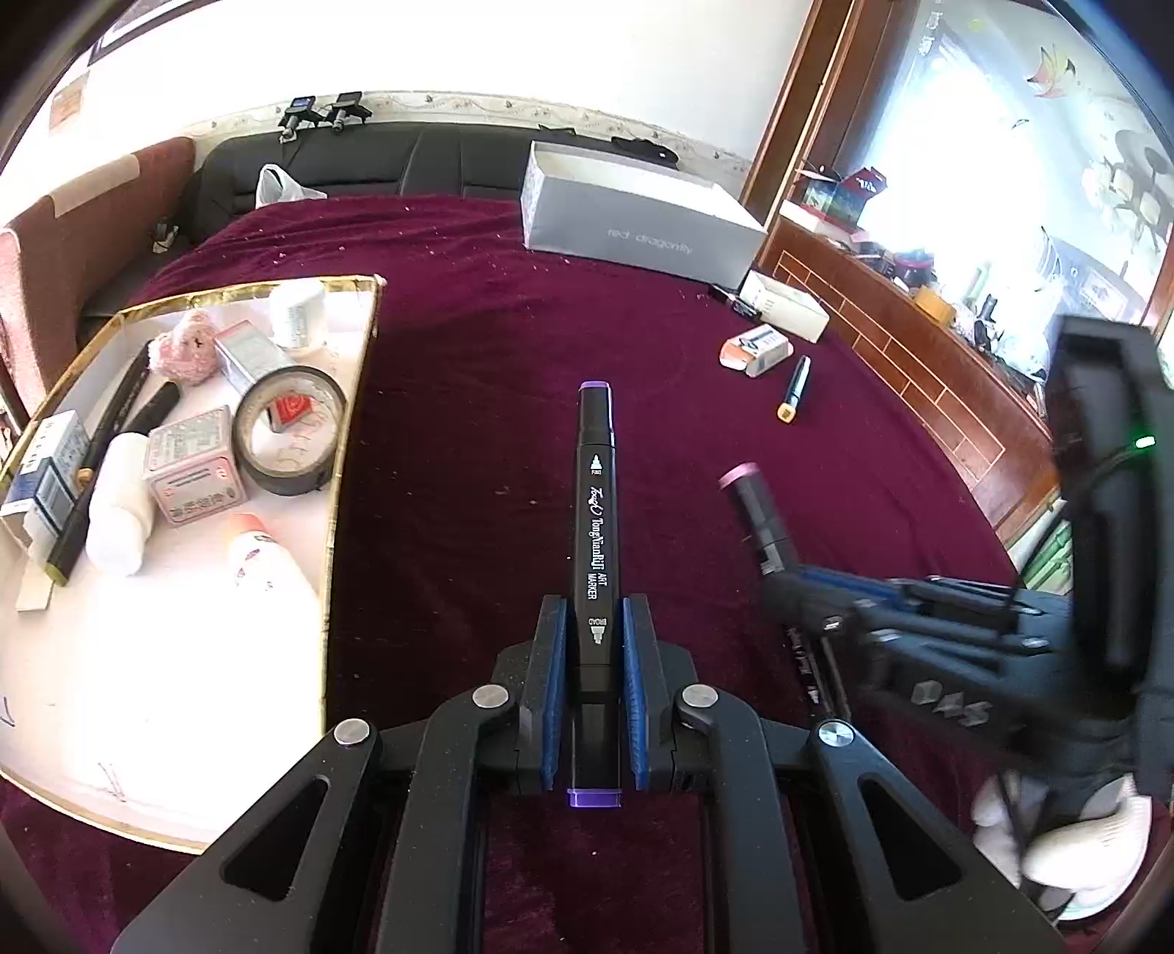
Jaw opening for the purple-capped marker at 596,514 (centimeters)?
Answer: That'd be about 1.3cm.
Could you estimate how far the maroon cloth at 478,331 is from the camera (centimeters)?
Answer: Its depth is about 30.2cm.
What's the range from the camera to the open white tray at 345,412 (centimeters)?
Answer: 15.8cm or so.
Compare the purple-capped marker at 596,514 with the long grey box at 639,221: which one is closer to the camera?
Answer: The nearer one is the purple-capped marker.
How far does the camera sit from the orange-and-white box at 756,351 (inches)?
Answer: The camera is 14.4in from the orange-and-white box at 756,351.
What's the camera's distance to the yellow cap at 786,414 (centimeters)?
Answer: Approximately 32.8cm.
